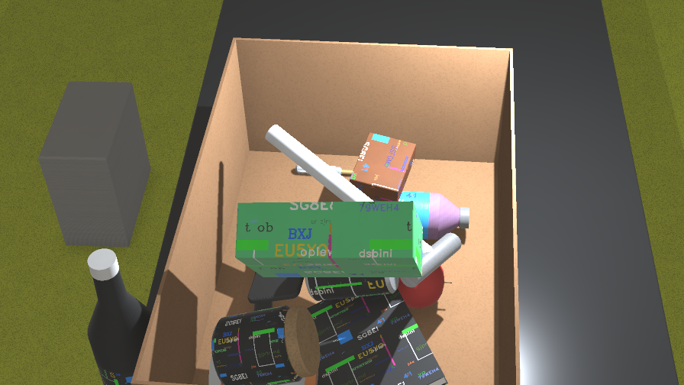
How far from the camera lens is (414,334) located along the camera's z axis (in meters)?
1.271

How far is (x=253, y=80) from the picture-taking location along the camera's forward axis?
1.538 m

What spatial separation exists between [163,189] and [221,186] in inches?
59.77

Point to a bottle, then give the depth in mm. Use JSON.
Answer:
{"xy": [114, 321], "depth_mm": 1123}

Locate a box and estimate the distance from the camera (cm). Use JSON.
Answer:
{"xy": [383, 167], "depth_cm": 145.5}

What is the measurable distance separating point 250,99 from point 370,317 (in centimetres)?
42.5

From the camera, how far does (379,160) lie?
146.2 centimetres

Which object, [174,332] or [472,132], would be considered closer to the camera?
[174,332]

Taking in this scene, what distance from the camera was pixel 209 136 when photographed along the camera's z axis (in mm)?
1353

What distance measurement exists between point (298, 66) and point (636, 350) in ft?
2.019

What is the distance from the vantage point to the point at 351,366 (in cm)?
126.9

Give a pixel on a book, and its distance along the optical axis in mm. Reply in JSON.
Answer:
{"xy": [372, 343], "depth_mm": 1285}

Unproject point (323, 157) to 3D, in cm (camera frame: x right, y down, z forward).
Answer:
(-2.9, -5.5, 162.4)

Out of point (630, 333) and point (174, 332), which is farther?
point (630, 333)

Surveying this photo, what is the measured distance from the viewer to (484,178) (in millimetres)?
1581

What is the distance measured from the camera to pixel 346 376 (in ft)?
4.130

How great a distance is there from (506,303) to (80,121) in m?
1.670

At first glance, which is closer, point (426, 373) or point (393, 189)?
point (426, 373)

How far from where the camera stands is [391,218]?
3.756 feet

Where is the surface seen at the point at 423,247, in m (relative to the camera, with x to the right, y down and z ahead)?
(0.103, 0.069, 1.314)
